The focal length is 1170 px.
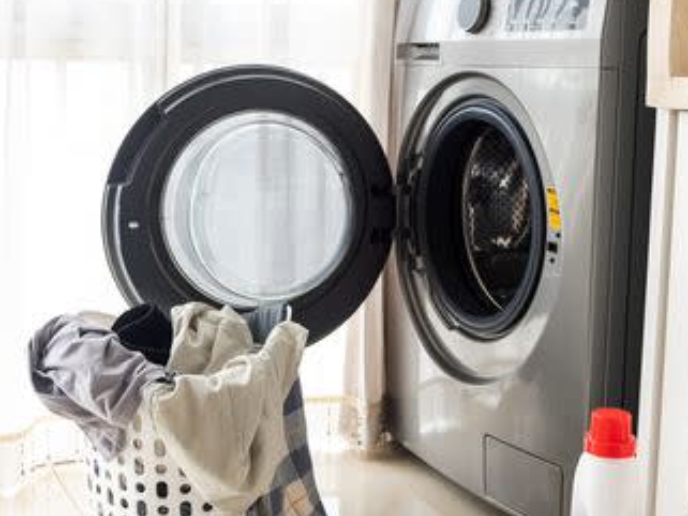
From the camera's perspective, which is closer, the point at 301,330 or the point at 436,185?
the point at 301,330

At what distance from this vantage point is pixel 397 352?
2.52 m

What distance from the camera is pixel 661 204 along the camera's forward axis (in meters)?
1.79

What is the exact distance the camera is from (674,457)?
1792mm

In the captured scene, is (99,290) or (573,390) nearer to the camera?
(573,390)

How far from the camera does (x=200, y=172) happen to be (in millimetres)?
2165

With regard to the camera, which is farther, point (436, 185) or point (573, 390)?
point (436, 185)

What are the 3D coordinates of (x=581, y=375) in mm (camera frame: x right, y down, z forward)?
(401, 199, 1946)

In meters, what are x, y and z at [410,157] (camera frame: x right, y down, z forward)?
(0.14, -0.21, 2.36)

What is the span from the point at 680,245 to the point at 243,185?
835mm

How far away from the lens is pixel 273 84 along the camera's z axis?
214 cm

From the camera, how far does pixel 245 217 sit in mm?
2208

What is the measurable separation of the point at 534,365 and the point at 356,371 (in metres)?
0.65

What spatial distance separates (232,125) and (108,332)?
0.45 metres

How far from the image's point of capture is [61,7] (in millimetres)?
2311

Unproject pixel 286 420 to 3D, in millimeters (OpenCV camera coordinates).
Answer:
(-95, 272, 1974)

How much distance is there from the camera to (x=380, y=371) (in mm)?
2592

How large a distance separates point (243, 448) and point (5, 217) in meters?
0.80

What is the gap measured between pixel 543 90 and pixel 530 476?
69 cm

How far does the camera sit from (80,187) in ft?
7.81

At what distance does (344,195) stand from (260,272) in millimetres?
220
